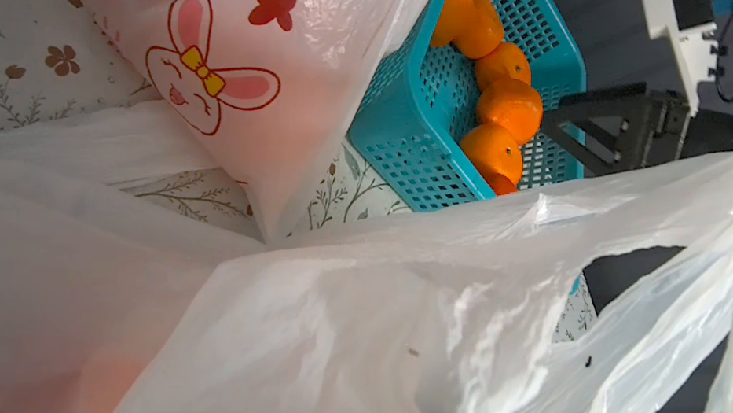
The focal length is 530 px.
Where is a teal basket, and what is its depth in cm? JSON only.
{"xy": [415, 119], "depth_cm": 39.0}
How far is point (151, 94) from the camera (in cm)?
31.7
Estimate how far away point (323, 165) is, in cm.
33.0
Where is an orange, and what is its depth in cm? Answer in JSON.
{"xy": [488, 145], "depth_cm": 53.9}
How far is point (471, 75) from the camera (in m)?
0.649
